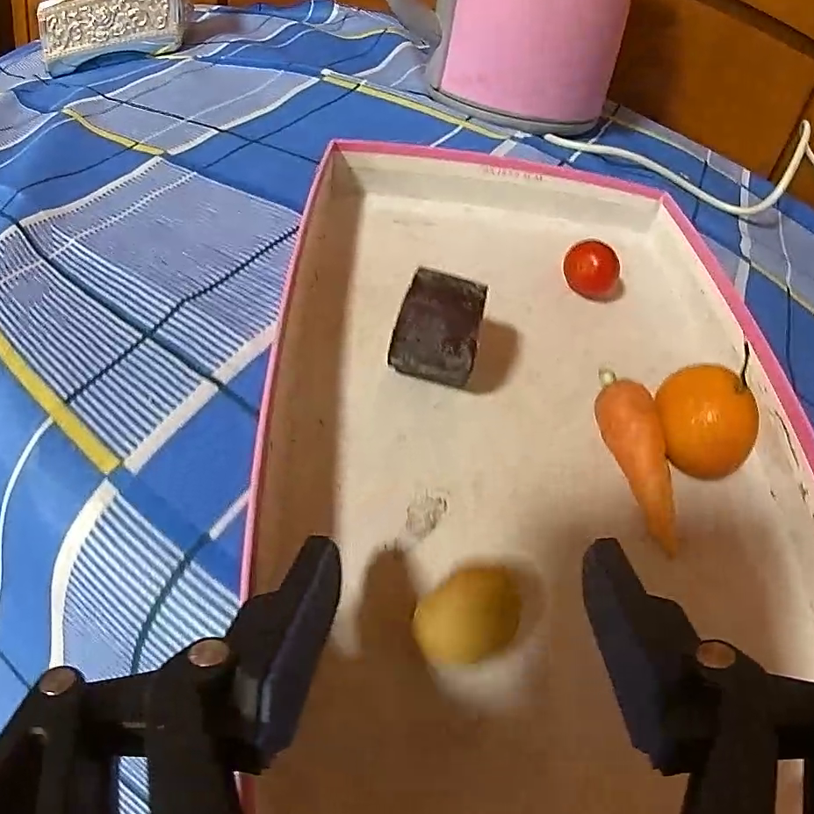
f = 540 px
A box must be placed so both the cherry tomato at pixel 593,266 and the small yellow fruit at pixel 465,619 are to its left in the image. Which one should it sit just beside, the small yellow fruit at pixel 465,619 or the cherry tomato at pixel 593,266? the cherry tomato
In a NumPy image array indexed as img[row, col] with row 0 at the top, is the row index of the small yellow fruit at pixel 465,619 smaller than that of the pink kettle? no
To line the small yellow fruit at pixel 465,619 up vertically with the cherry tomato at pixel 593,266 in the picture, must the small yellow fruit at pixel 465,619 slide to the right? yes
